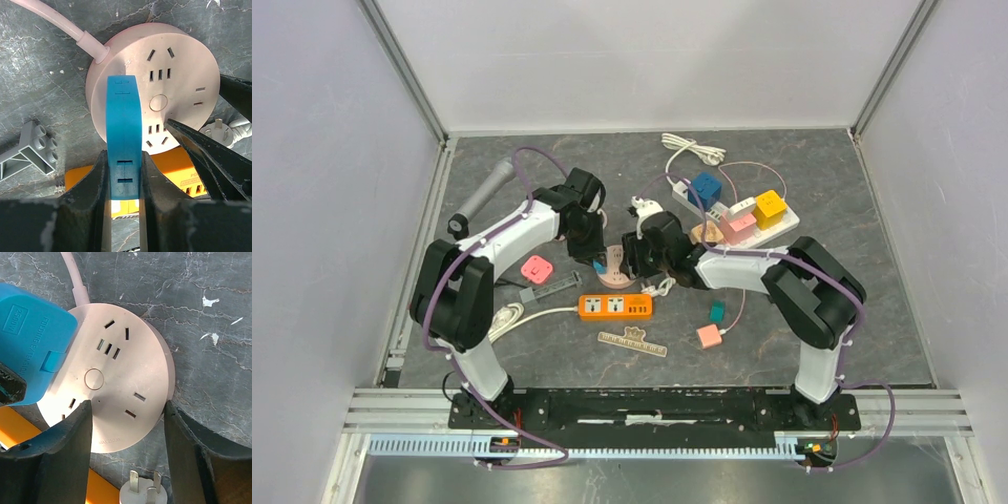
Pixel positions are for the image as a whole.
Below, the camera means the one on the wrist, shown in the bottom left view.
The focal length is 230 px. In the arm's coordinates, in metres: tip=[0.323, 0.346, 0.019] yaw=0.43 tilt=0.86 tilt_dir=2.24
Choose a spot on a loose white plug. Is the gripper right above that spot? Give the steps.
Loose white plug: pixel (141, 491)
Spot straight below the gripper: (129, 404)
Gap right in the picture ≈ 0.004 m
Gap up in the picture ≈ -0.066 m
Picture right, in the arm's axes = (cos(yaw), sin(yaw)) = (cos(0.43), sin(0.43)) = (0.909, 0.417)
Picture up, in the arm's axes = (-sin(yaw), cos(yaw)) = (-0.417, 0.909)
Move = gap right * picture right + gap up * picture up = 0.004 * (0.909, 0.417) + (-0.066) * (-0.417, 0.909) = (0.031, -0.058) m
Goal = tip + move = (0.323, 0.346) + (0.031, -0.058) = (0.354, 0.288) m
Length of the move = sqrt(0.031^2 + (-0.058)^2) = 0.066 m
Lined up (within 0.02 m)? 0.066 >= 0.02, so no
